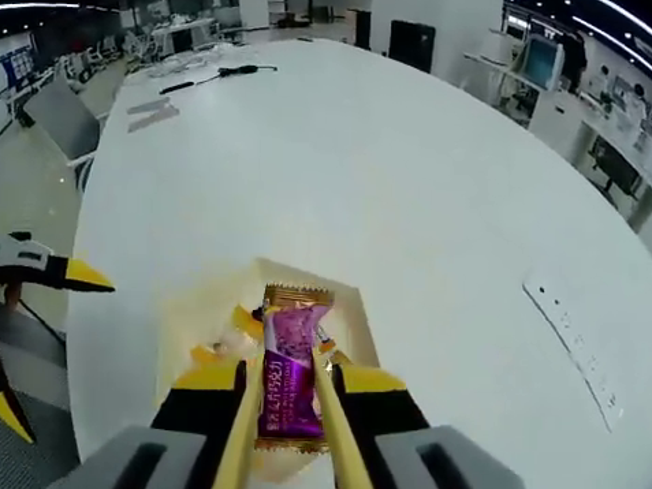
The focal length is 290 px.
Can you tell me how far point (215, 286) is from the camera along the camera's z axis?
0.907 ft

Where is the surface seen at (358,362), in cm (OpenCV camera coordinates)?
(3.3, 11.1, 25.4)

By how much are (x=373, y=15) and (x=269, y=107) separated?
2.884 m

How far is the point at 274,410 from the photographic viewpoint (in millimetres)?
110

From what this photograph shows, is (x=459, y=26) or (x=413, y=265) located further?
(x=459, y=26)

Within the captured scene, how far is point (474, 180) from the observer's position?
484 millimetres

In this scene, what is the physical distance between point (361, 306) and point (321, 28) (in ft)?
21.408

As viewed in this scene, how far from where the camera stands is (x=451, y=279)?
338mm

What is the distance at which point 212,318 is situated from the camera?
0.901 ft

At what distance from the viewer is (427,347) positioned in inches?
10.96

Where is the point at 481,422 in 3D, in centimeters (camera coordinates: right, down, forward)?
(16.5, 18.1, 22.1)

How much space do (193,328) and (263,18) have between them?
6623 millimetres

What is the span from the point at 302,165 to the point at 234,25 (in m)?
6.113

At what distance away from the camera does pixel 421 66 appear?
7.111 ft

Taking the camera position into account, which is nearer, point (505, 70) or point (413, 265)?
point (413, 265)

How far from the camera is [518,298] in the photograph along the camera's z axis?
0.321 m

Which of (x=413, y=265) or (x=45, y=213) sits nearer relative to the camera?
(x=413, y=265)

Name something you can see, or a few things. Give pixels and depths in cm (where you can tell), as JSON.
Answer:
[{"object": "flush socket strip", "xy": [570, 343]}, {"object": "tray", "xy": [354, 316], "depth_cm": 27.5}]
